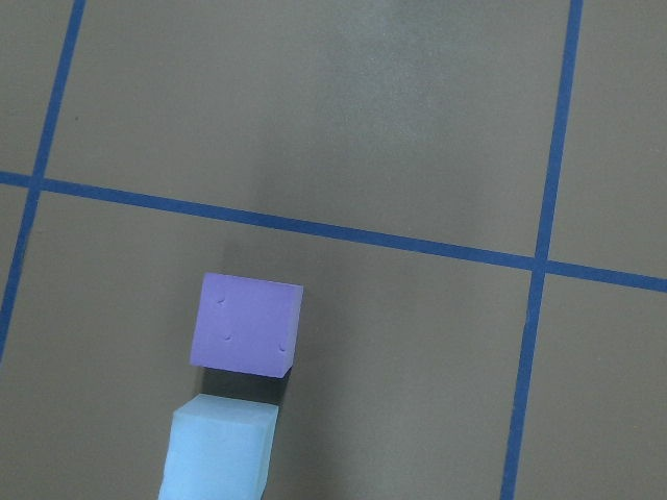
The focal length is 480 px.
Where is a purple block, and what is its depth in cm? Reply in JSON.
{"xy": [246, 327], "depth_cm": 31.1}
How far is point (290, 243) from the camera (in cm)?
37.5
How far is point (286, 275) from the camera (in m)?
0.373
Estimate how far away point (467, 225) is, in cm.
37.4
